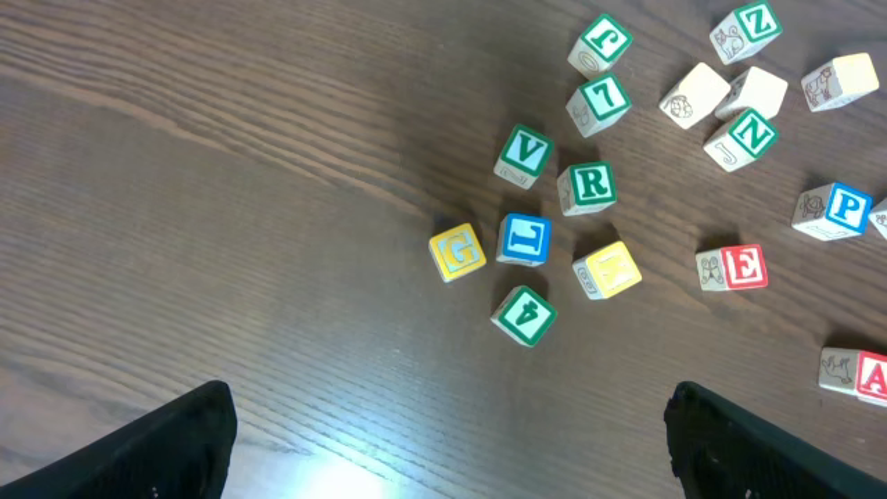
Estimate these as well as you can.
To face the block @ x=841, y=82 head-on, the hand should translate 0.30 m to the right and 0.04 m up.
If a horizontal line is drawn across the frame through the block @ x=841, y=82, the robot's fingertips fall below it.
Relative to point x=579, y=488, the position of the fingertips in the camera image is higher.
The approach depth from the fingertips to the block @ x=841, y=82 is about 0.28 m.
